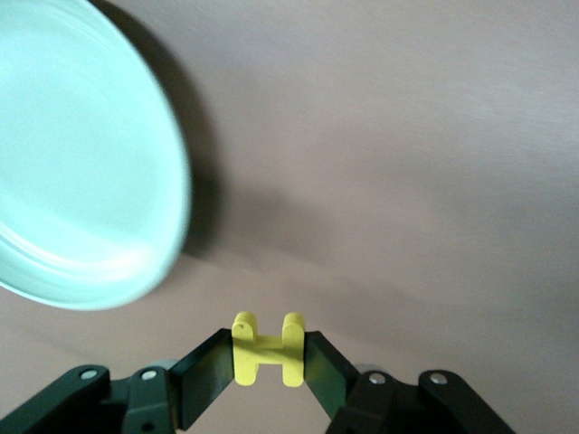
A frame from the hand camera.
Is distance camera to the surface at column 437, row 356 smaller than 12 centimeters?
nope

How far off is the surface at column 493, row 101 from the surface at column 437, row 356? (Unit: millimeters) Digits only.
163

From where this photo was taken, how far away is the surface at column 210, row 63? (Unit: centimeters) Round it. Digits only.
18

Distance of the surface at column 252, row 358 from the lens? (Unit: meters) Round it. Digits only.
0.15

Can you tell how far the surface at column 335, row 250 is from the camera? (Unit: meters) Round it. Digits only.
0.22

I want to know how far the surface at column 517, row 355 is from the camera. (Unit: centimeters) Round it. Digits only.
22

